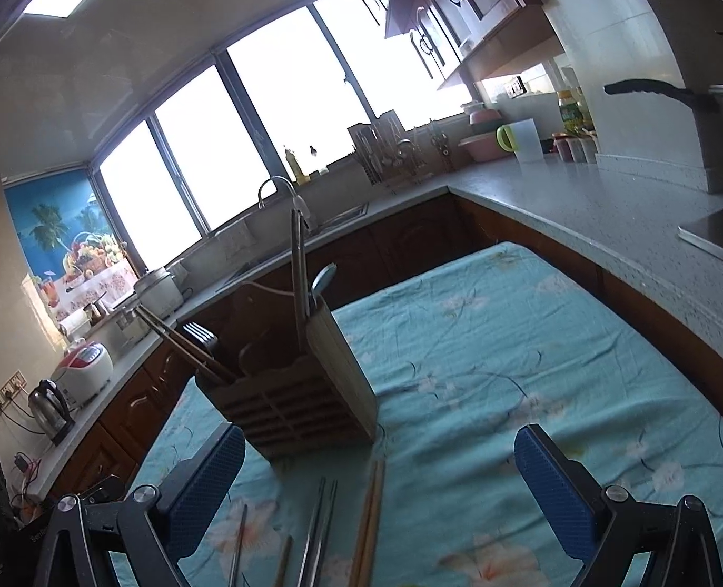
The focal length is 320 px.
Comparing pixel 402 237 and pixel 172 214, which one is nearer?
pixel 402 237

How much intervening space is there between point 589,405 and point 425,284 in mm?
368

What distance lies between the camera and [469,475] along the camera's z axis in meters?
0.213

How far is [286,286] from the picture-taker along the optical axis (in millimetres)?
1371

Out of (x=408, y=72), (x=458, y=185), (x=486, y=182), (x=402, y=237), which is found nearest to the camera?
(x=486, y=182)

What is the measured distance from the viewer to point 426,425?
0.929ft

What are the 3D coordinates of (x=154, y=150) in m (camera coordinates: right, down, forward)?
(-1.473, -1.063, 1.810)

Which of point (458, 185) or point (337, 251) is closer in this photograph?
point (458, 185)

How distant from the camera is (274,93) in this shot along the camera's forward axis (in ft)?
5.571

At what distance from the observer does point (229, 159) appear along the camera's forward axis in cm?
186.4

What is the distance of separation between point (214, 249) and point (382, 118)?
4.098 feet

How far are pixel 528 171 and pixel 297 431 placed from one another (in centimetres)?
95.8

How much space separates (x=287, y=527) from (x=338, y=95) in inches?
80.12

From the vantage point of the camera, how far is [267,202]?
5.789 ft

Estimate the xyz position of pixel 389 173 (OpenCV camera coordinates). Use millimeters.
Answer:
(131, -597, 1524)

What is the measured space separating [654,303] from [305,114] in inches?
77.96

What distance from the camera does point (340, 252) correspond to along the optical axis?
1311 millimetres

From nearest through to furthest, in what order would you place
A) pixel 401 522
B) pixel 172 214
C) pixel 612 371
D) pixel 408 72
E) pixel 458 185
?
pixel 401 522 → pixel 612 371 → pixel 458 185 → pixel 408 72 → pixel 172 214

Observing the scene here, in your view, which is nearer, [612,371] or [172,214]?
[612,371]

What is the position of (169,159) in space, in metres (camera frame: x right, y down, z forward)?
(-1.331, -0.970, 1.831)

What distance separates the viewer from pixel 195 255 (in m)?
1.903

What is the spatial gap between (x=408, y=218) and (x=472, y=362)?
98.5 cm

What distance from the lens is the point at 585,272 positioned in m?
0.390
